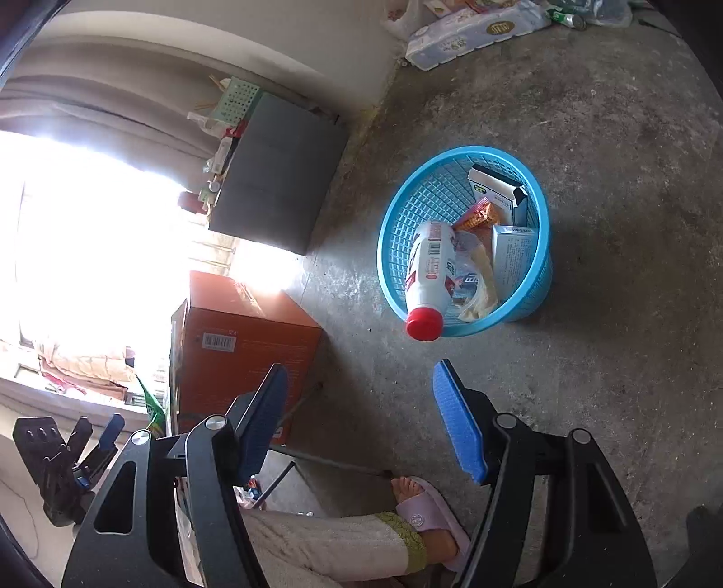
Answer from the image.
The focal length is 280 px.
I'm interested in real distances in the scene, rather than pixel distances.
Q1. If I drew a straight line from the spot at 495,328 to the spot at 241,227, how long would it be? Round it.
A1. 86 centimeters

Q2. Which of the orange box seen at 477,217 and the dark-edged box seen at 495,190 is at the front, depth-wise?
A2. the dark-edged box

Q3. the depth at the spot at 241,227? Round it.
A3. 92 centimeters

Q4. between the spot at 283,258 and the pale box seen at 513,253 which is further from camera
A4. the spot at 283,258

